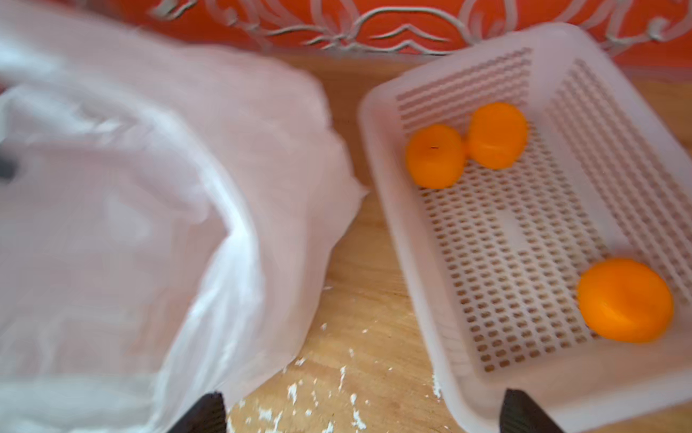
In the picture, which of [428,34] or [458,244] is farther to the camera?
[428,34]

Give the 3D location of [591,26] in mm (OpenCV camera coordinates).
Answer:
(332, -239, 460)

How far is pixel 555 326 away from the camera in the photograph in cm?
36.8

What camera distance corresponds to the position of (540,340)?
0.365 metres

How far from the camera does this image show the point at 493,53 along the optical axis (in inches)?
16.04

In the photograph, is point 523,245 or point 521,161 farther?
point 521,161

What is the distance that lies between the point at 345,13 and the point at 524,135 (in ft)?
1.139

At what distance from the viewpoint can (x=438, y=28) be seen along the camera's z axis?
54.2cm

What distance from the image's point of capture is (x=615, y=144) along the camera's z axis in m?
0.361

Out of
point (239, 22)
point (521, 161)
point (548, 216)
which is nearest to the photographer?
point (548, 216)

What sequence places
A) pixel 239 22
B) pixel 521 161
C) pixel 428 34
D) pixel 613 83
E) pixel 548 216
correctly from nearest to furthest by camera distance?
pixel 613 83, pixel 548 216, pixel 521 161, pixel 428 34, pixel 239 22

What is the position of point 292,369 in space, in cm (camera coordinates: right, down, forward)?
(-6.1, 16.2, 41.9)

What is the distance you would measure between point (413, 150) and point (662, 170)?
9.52 inches

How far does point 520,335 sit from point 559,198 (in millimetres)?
161

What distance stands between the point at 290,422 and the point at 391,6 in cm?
54.0

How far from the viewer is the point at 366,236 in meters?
0.459

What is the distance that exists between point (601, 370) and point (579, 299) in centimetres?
6.0

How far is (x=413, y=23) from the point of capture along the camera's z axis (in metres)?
0.549

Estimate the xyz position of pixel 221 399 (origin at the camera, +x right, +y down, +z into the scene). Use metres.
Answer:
(-0.032, 0.044, 0.097)

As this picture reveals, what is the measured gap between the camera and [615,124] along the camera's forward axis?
14.08 inches

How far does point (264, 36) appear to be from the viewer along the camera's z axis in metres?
0.671

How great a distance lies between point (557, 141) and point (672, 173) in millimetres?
145

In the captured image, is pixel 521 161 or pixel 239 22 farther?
pixel 239 22
